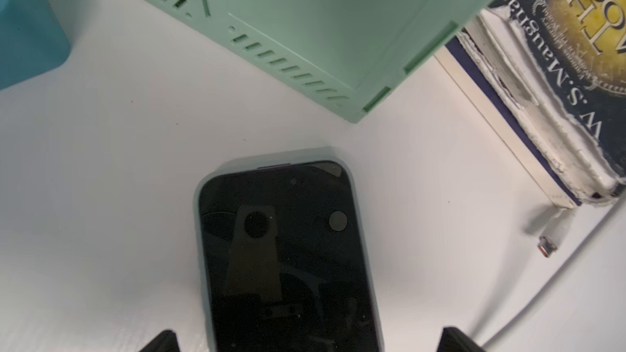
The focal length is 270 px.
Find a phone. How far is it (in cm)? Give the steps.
Location: (294, 327)
Edge pixels: (206, 299), (370, 280)
Apparent size = √((370 − 206)² + (299 − 280)²) = 165 px
True size ≈ 7.4 cm
Depth = focal length × true size / apparent size = 270 × 7.4 / 165 = 12.1 cm
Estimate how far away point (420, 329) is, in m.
0.140
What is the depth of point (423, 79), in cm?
15.8
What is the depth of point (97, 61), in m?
0.124
